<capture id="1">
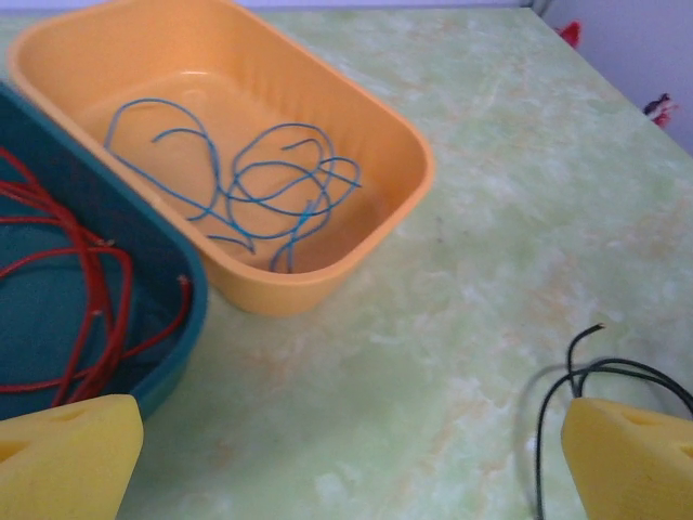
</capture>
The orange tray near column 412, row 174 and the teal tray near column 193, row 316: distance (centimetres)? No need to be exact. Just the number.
17
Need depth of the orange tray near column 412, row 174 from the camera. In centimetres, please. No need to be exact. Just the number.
28
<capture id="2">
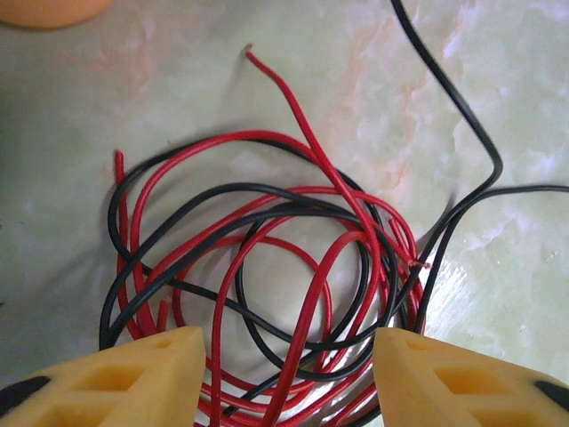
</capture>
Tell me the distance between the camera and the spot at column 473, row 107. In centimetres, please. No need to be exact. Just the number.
18
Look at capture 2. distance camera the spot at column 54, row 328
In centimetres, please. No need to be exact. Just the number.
14
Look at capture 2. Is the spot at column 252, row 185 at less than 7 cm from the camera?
no
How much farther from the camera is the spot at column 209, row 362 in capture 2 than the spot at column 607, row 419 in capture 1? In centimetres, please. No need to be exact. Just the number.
6
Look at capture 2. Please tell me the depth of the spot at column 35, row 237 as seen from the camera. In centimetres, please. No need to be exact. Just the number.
14
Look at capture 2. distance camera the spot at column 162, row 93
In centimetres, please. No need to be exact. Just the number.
15
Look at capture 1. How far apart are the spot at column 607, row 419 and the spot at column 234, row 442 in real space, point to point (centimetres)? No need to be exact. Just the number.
18
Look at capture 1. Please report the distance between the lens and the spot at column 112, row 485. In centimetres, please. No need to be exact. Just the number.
8
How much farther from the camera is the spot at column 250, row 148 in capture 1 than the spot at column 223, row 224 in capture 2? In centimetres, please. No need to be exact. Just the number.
17
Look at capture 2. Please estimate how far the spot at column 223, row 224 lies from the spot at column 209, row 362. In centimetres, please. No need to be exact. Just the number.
6
